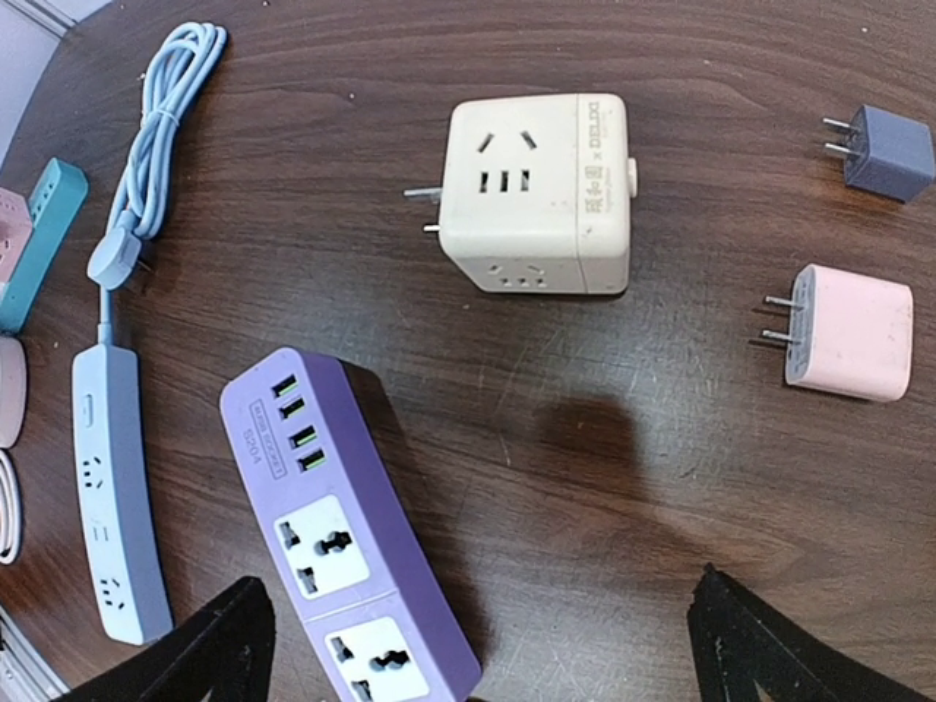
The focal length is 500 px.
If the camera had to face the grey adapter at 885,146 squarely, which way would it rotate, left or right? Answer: right
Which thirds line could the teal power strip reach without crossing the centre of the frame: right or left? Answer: left
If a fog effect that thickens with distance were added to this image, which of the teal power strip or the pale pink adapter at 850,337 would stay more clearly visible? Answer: the pale pink adapter
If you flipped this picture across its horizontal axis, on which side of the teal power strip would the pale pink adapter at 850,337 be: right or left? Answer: right
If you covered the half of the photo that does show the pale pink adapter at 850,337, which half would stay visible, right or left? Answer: left
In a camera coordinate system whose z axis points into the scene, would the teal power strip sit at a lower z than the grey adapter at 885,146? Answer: no
